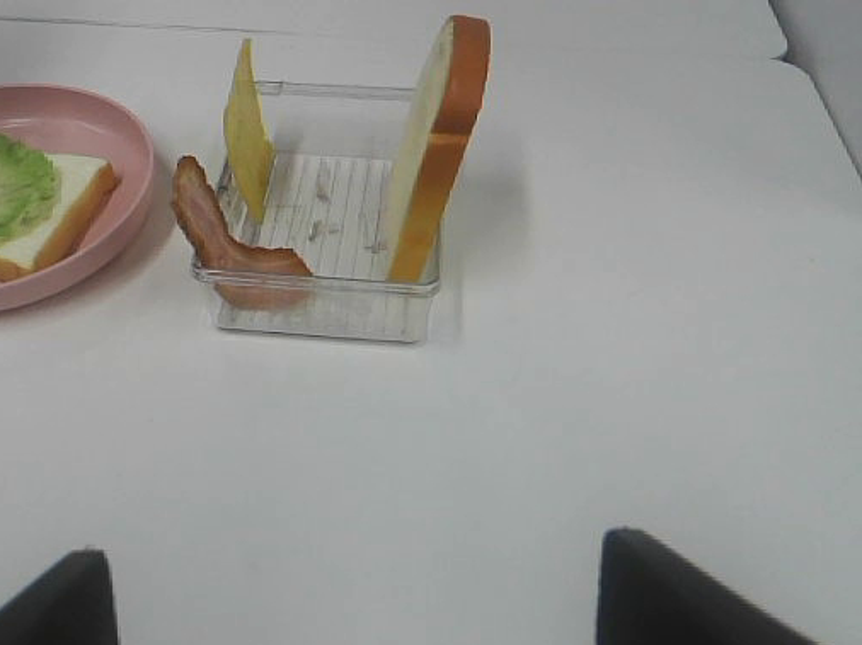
- Quick one: is the bread at (x=448, y=94) leftward of the tool tip? (Y/N)
- N
- How far must I push the gripper forward so the fingertips line up with the bread at (x=448, y=94)? Answer in meters.
- around 0.332 m
